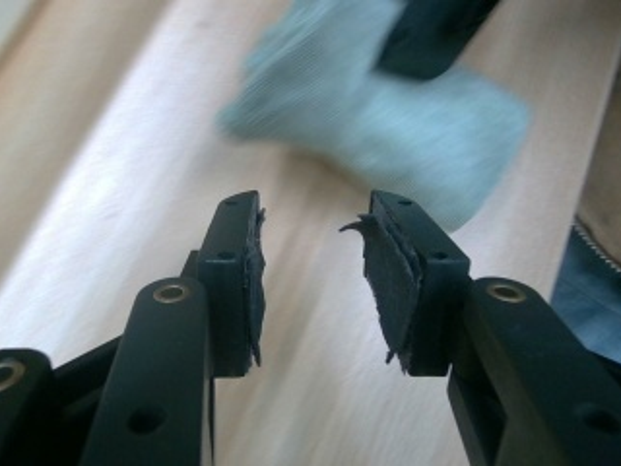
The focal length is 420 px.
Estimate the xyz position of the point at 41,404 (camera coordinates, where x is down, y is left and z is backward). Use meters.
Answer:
(0.023, 0.035, -0.053)

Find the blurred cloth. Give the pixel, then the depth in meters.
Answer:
[425,131], 0.122 meters

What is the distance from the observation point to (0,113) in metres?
0.145

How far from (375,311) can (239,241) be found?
3.24 inches

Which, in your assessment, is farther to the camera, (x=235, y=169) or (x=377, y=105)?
(x=235, y=169)

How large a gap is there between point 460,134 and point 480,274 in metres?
0.056

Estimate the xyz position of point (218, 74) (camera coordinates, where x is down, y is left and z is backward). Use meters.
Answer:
(-0.060, 0.035, -0.159)

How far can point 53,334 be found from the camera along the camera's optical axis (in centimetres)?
13.2

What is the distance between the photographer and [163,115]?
15.2 cm

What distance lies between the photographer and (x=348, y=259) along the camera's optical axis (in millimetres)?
149

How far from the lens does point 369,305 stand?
14.7 cm

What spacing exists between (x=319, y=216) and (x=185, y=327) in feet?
0.310

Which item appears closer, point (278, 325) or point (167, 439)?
point (167, 439)

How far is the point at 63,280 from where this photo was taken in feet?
0.445

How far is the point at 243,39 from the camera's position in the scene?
163 mm

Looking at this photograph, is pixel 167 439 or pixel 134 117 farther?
pixel 134 117

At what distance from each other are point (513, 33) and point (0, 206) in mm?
208

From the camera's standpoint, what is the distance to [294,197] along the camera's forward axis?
0.152 metres
